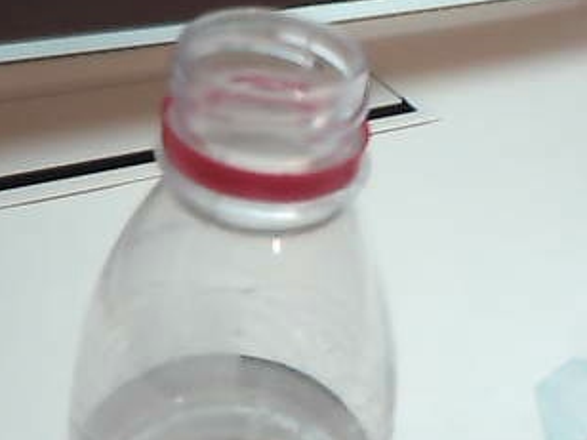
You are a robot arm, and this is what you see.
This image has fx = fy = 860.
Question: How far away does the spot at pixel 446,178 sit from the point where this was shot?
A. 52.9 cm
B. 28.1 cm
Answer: A. 52.9 cm

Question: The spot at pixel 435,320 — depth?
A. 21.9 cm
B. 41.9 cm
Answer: B. 41.9 cm

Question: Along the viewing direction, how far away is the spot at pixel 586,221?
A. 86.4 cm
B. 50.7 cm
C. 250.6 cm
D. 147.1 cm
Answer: B. 50.7 cm

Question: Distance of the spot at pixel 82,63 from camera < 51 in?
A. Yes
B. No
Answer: A. Yes

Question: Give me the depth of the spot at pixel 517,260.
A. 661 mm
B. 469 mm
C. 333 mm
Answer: B. 469 mm

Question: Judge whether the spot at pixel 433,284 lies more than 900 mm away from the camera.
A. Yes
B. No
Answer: B. No

